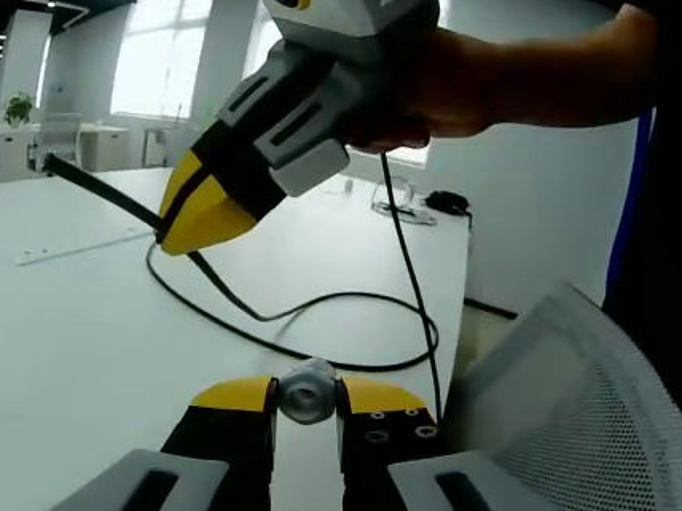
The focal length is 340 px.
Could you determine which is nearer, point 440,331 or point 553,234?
point 440,331

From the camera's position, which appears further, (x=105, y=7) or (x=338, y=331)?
(x=105, y=7)

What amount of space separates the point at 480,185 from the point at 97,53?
231.34 inches

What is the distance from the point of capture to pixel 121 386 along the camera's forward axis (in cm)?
24.5

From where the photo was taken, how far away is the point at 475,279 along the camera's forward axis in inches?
97.66

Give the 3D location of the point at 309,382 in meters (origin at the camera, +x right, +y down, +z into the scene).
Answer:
(-0.011, 0.048, 0.120)

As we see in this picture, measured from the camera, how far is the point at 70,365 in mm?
236

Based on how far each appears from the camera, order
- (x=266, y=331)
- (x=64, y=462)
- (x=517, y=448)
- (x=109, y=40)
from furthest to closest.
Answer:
(x=109, y=40), (x=266, y=331), (x=517, y=448), (x=64, y=462)

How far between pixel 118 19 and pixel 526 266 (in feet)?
20.348

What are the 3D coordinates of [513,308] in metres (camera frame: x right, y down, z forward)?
(1.372, 0.433, 2.403)

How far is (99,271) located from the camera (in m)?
0.408

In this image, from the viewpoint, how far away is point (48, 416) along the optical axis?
0.573ft

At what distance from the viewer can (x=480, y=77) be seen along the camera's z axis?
152 millimetres

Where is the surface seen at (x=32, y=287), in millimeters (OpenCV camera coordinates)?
(-407, 55, 309)

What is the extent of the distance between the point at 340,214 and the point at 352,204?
0.739 feet

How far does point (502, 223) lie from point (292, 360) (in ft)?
7.681

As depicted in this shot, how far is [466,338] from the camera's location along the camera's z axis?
82.32 inches

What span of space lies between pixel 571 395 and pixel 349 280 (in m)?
0.428

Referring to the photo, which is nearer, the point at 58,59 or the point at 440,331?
the point at 440,331

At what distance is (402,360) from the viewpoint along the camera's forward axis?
40.1cm

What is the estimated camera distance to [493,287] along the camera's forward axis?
2435 mm

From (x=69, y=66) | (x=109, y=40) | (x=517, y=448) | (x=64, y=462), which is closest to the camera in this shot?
(x=64, y=462)

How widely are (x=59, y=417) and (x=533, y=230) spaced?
2.646 m
